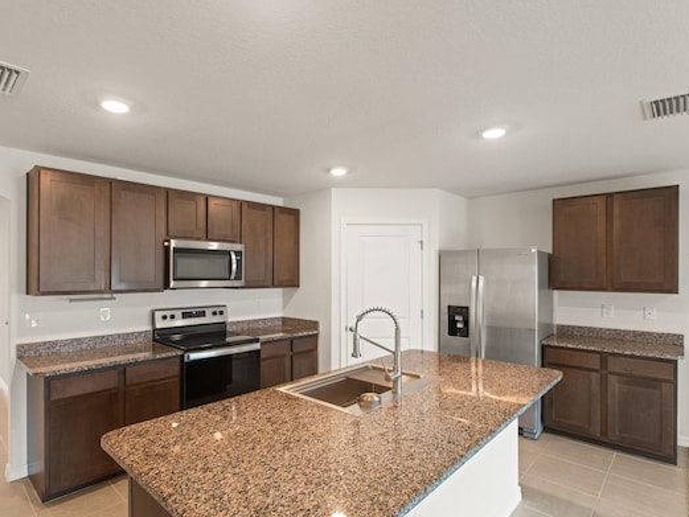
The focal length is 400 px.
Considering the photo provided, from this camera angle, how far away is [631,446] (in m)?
3.43

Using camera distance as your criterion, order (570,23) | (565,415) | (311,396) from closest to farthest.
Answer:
(570,23) < (311,396) < (565,415)

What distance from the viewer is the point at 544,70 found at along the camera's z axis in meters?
1.81

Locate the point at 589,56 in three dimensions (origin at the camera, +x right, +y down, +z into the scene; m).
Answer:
(0.98, -0.82, 1.70)

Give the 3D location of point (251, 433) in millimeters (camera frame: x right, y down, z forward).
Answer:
(-353, 660, 1491)

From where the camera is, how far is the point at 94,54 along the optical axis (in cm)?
156

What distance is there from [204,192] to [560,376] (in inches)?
131

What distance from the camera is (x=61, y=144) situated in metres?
2.66

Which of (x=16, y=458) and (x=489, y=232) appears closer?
(x=16, y=458)

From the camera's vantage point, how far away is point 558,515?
8.52 ft

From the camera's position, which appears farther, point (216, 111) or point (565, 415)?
point (565, 415)

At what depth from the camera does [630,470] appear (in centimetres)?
320

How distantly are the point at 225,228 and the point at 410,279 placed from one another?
1.96 meters

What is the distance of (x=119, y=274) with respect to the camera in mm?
2973

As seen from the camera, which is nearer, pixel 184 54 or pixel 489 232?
pixel 184 54

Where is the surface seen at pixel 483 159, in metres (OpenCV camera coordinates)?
(1.08, -0.78, 3.23)

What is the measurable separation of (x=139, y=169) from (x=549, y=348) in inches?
157

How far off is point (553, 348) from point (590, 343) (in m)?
0.33

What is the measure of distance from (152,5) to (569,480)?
374cm

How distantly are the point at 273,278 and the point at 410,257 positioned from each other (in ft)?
4.81

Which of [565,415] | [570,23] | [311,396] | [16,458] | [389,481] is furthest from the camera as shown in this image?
[565,415]

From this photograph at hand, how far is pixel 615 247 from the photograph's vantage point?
365cm

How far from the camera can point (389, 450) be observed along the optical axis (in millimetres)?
1377
